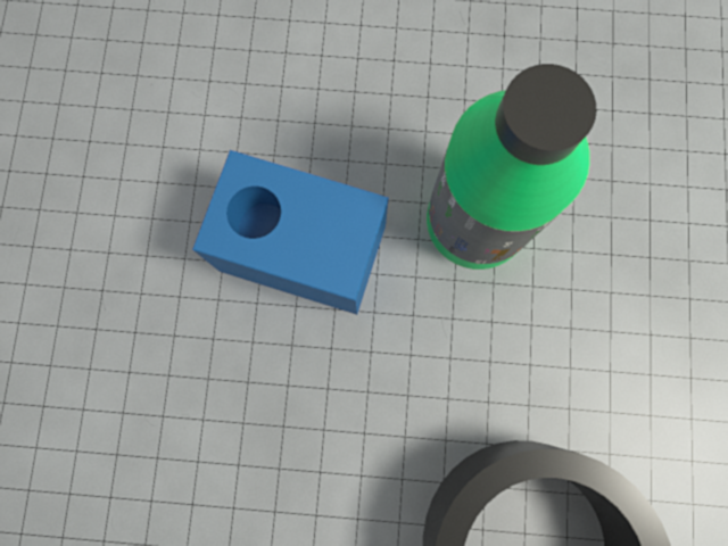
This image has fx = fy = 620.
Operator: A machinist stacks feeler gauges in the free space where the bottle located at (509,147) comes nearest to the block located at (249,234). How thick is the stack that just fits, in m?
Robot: Around 0.022m.
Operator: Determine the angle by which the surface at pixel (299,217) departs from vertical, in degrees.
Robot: Around 90 deg.
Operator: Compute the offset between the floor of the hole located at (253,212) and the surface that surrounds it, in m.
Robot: Around 0.027m.
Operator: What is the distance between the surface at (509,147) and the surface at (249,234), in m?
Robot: Around 0.144m.
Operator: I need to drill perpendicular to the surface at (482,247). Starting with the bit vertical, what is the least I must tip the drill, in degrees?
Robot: Around 90 deg.
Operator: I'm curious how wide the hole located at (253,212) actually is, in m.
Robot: Around 0.025m.
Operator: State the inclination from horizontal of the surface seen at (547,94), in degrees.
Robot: Around 0 deg.
